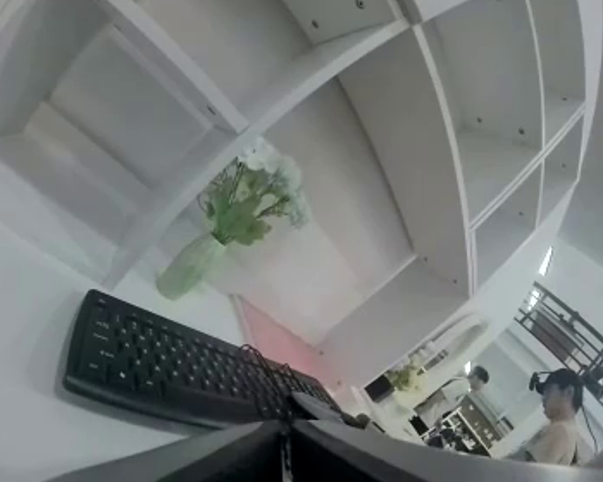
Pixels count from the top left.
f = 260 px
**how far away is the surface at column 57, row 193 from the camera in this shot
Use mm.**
298 millimetres, roughly.

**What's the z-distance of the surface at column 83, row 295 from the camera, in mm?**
Depth: 229 millimetres.

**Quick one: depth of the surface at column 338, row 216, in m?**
Estimated at 0.658 metres.

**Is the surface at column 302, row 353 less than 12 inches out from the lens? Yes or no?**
no

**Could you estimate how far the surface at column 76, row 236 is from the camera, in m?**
The depth is 0.276 metres.

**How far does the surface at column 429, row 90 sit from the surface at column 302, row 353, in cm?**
Looks like 65.8 centimetres.

